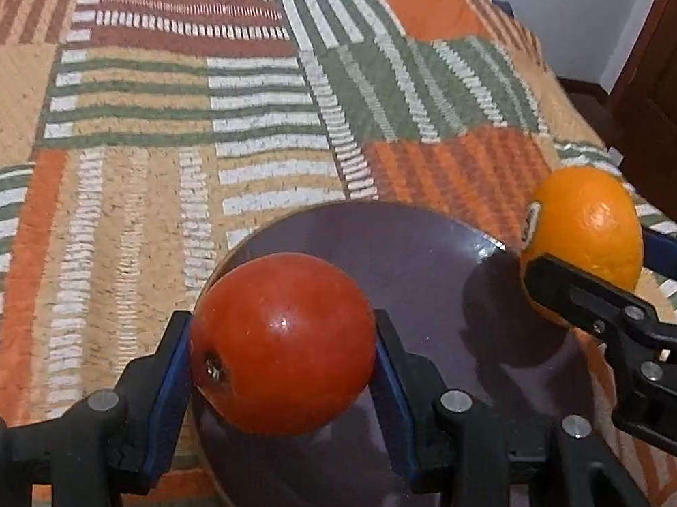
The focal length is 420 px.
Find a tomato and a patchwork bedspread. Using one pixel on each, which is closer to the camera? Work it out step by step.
Tomato: pixel (282, 333), depth ≈ 8.7 cm
Patchwork bedspread: pixel (123, 114), depth ≈ 26.5 cm
Depths: 8.7 < 26.5
Closer: tomato
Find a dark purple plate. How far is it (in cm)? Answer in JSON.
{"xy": [324, 499], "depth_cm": 12.1}
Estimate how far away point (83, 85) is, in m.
0.269
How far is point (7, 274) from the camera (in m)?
0.174
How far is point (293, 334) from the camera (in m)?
0.087
